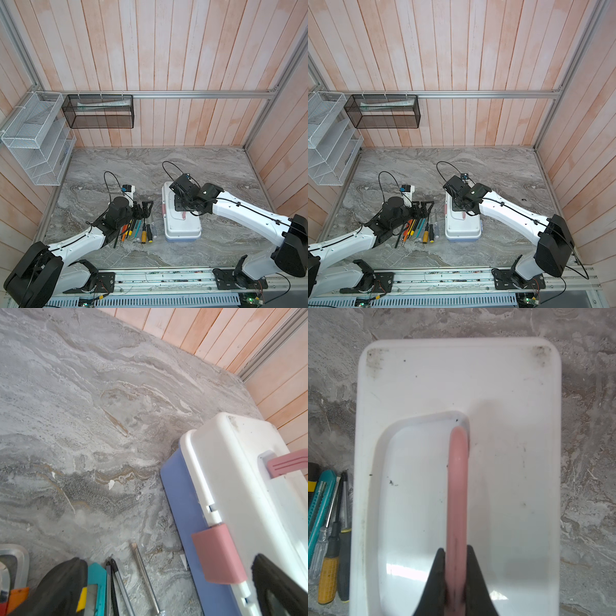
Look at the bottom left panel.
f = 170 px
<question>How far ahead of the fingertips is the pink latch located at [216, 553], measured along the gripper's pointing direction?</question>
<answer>About 2.3 in.</answer>
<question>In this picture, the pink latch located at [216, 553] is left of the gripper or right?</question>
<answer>Right.</answer>
